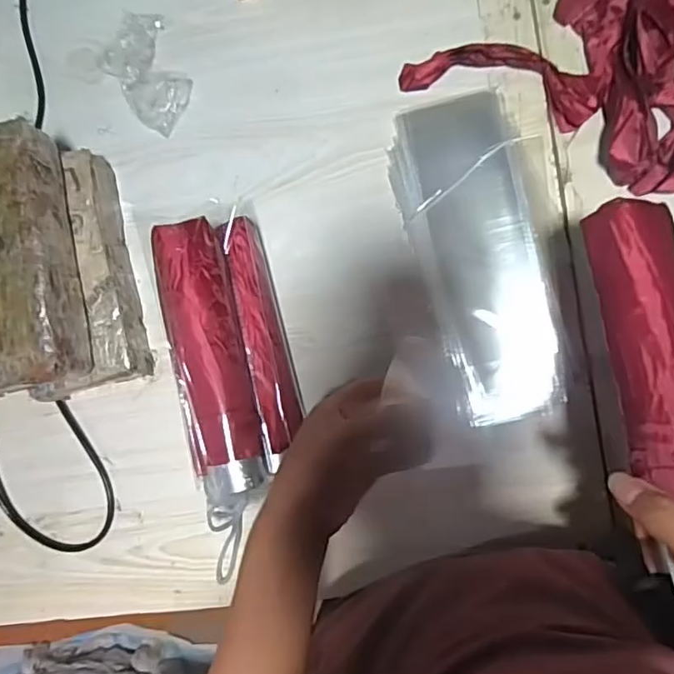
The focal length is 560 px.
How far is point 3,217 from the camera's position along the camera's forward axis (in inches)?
18.74

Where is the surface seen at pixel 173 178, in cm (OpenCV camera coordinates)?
(-16.4, -15.8, 56.0)

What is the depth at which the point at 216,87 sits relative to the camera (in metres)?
0.566

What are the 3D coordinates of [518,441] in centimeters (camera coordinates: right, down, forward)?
(16.8, 9.7, 52.0)

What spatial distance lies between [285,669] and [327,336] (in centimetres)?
28.9

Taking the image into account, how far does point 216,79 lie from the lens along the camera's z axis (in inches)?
22.29

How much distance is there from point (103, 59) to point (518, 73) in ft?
1.368

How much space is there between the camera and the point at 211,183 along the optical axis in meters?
0.557

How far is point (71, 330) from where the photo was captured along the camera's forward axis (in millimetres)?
489

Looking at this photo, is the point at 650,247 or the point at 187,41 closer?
the point at 650,247

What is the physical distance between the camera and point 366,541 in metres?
0.541

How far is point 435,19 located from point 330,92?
12.1 centimetres

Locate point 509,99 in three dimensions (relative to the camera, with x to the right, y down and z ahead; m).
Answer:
(0.163, -0.224, 0.529)

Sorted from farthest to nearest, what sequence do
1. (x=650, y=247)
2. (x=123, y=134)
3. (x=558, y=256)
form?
(x=123, y=134) → (x=558, y=256) → (x=650, y=247)

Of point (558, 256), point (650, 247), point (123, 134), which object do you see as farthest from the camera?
point (123, 134)

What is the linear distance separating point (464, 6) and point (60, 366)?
49.9cm

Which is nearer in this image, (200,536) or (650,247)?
(650,247)

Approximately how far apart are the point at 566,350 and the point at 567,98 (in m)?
0.228

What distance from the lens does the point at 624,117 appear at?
0.482 metres

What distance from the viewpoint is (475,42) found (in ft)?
1.727

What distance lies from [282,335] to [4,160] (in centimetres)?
28.4

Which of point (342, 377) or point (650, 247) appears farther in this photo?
point (342, 377)

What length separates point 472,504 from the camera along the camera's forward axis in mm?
529
